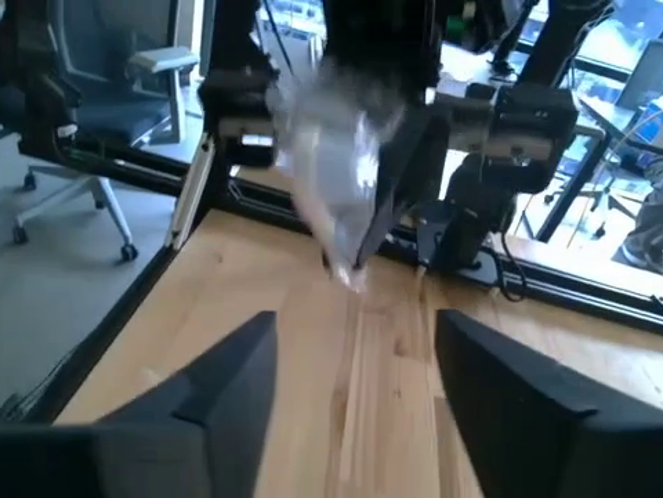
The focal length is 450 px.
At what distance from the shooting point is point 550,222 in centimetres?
266.1

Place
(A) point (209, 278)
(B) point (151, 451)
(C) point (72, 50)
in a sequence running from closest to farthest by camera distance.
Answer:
1. (B) point (151, 451)
2. (A) point (209, 278)
3. (C) point (72, 50)

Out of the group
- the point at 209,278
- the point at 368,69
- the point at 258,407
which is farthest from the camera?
the point at 209,278

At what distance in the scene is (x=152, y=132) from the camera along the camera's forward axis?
1.664 meters

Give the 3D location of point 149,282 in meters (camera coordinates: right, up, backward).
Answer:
(-0.198, -0.037, -0.482)

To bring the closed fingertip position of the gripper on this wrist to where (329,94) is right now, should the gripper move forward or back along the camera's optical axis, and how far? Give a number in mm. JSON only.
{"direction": "forward", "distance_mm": 94}

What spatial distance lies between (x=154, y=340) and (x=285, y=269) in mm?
189

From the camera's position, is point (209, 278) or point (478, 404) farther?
point (209, 278)

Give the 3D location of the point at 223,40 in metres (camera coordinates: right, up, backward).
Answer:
(-0.122, 0.234, -0.499)

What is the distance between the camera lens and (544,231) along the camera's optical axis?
8.790 ft

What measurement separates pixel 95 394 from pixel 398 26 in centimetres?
35.4

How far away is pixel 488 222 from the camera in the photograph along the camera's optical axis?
59.0 cm

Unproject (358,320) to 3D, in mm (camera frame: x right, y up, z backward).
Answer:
(31, -82, -519)

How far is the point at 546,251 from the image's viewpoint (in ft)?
2.447

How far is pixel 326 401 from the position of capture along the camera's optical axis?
0.416m

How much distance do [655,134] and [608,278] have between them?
1.732m

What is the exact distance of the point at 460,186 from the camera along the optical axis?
590 mm

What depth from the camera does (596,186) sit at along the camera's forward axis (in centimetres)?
308.9

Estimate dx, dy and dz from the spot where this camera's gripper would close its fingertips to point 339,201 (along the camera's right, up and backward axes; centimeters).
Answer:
(-0.5, 3.8, -7.1)

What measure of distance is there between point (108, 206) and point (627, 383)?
1.775m

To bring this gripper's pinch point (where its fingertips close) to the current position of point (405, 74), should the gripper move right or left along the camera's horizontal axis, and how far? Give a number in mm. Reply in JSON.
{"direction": "right", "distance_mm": 27}

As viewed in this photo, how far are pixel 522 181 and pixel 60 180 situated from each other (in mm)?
2182

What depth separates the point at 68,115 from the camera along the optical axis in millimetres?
602

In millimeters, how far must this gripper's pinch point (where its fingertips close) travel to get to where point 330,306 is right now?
418

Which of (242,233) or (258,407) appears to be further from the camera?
(242,233)

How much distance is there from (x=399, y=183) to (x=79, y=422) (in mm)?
310

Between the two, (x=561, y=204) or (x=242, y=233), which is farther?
(x=561, y=204)
